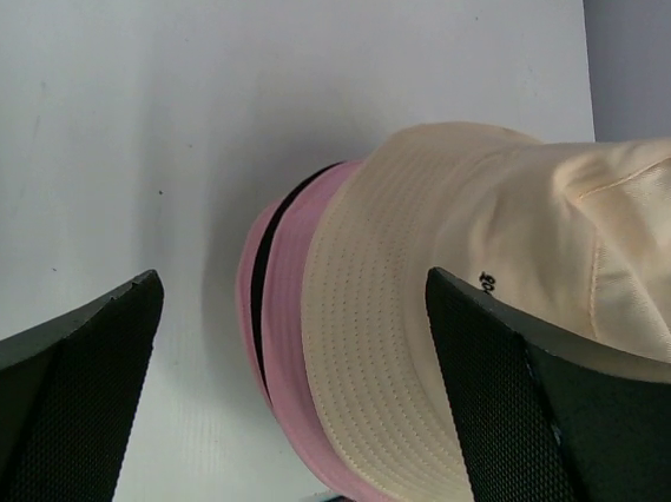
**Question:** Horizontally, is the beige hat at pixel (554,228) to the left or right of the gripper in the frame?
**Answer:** Right.

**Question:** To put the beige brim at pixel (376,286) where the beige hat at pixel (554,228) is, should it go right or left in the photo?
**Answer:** Right.

